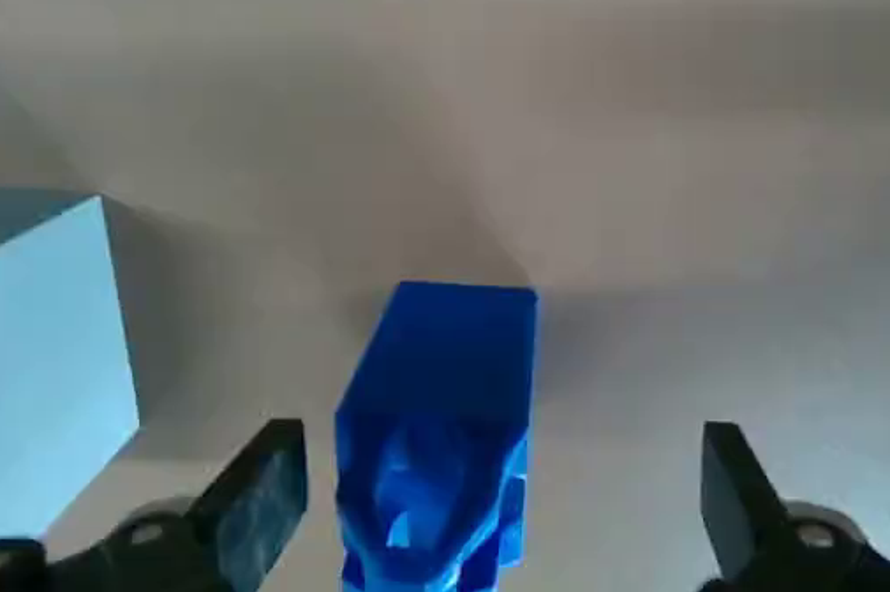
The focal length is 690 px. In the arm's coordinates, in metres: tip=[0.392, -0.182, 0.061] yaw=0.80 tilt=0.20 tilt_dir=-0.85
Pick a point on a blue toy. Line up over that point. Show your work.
Blue toy: at (436, 446)
Where the gripper would land: (507, 432)
Gap right in the image ≈ -0.016 m
Gap up in the image ≈ 0.000 m
Image right, in the arm's axes = (cos(yaw), sin(yaw)) = (cos(0.80), sin(0.80)) = (0.697, 0.717)
Image up, in the arm's axes = (-sin(yaw), cos(yaw)) = (-0.717, 0.697)
Move = gap right × image right + gap up × image up = -0.016 × (0.697, 0.717) + 0.000 × (-0.717, 0.697) = (-0.011, -0.011) m
Target = tip + move = (0.392, -0.182) + (-0.011, -0.011) = (0.381, -0.193) m
Distance to move = √((-0.011)² + (-0.011)²) = 0.016 m
Lined up to begin with (within 0.02 m)? 0.016 < 0.02, so yes
